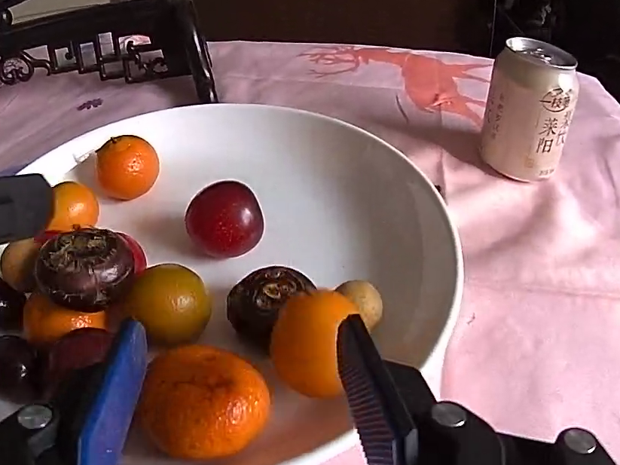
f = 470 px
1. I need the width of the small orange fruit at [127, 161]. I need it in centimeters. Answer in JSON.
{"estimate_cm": 3.8}
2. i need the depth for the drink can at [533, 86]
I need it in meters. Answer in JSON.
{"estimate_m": 0.244}
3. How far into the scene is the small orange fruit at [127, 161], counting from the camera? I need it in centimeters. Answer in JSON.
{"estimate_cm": 26.5}
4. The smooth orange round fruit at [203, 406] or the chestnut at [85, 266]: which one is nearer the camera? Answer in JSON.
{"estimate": "smooth orange round fruit"}
